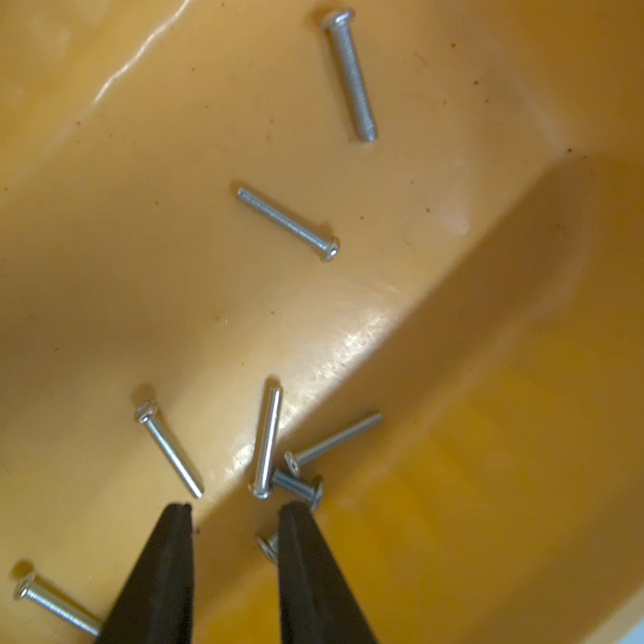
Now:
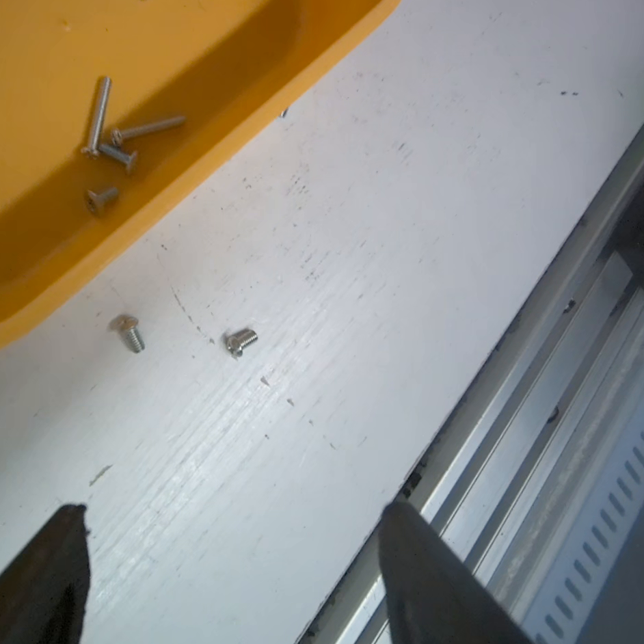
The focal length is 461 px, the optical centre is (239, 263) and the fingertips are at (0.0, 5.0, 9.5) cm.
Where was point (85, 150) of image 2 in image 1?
[253, 491]
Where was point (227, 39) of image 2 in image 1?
[447, 284]
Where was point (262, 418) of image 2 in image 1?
out of view
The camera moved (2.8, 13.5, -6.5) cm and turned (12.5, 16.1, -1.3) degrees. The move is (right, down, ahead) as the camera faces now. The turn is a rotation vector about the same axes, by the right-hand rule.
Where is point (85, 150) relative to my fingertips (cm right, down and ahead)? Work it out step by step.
Match in image 1: (253, 491)
Lens distortion: small
Without the rotation = (253, 491) rotated by (-12.5, -16.1, 1.3) degrees = (105, 645)
Disparity in y = 645 - 150 = 495 px
Pixels from centre = 645 - 263 = 382 px
Depth = (focal length * move down - pixels from centre * move ahead) / disparity = (461 * 13.5 - 382 * (-6.5)) / 495 = (6223.5 - (-2483)) / 495 = 8706.5 / 495 = 17.6 cm
Right of the camera ~ -5.9 cm
Down from the camera ~ -4.1 cm
From the fingertips = (right, down, depth) - fingertips = (-5.9, -4.1, 17.6) - (0.0, 5.0, 9.5) = (-5.9, -9.1, 8.1) cm
Between the fingers? no
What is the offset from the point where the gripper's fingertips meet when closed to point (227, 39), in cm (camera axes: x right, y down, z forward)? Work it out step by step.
Match in image 1: (447, 284)
Lens distortion: small
Without the rotation = (447, 284) rotated by (-12.5, -16.1, 1.3) degrees = (308, 385)
Disparity in y = 385 - 39 = 346 px
Pixels from centre = 385 - 263 = 122 px
Depth = (focal length * move down - pixels from centre * move ahead) / disparity = (461 * 13.5 - 122 * (-6.5)) / 346 = (6223.5 - (-793)) / 346 = 7016.5 / 346 = 20.3 cm
Right of the camera ~ -0.5 cm
Down from the camera ~ -9.2 cm
From the fingertips = (right, down, depth) - fingertips = (-0.5, -9.2, 20.3) - (0.0, 5.0, 9.5) = (-0.5, -14.2, 10.8) cm
Between the fingers? no
